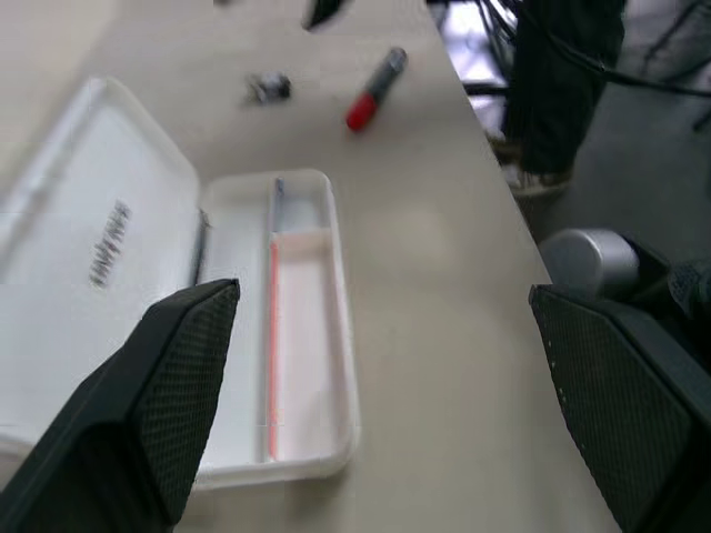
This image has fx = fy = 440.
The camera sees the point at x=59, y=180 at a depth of 16.3cm.
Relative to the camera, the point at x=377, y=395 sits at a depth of 20.2cm.
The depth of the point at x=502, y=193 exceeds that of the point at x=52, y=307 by 15.0cm.
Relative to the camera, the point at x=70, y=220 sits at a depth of 16.5cm.
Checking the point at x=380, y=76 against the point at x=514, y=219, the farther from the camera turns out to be the point at x=380, y=76.
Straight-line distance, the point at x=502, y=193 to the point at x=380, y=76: 17.2cm.
